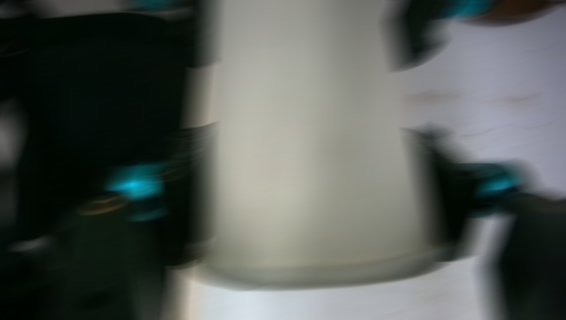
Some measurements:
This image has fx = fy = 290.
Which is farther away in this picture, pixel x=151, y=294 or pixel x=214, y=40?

Pixel x=214, y=40

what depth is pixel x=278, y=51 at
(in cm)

Around 7.7 cm

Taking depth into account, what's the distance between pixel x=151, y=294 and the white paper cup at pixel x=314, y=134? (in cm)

Around 4.8 cm

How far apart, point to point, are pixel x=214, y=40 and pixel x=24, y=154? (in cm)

Around 34.0 cm

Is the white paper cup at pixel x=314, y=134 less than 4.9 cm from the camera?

Nope

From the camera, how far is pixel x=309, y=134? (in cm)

Around 7.2 cm

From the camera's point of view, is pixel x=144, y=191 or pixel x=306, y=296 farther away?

Pixel x=306, y=296

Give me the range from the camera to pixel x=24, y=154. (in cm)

Around 30.9 cm

